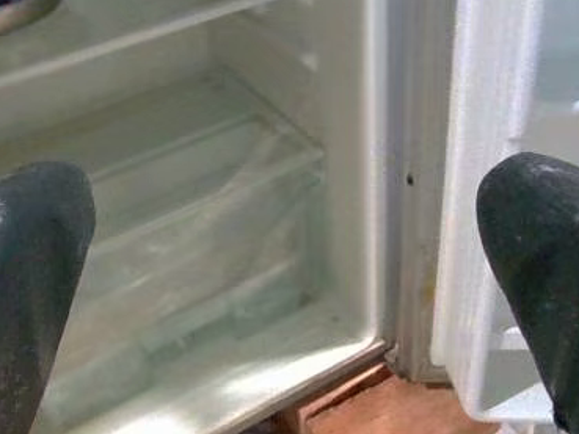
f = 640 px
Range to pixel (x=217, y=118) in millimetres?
742

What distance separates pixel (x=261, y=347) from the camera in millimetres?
745

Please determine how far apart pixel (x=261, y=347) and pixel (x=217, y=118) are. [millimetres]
269

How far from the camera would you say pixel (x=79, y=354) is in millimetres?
637

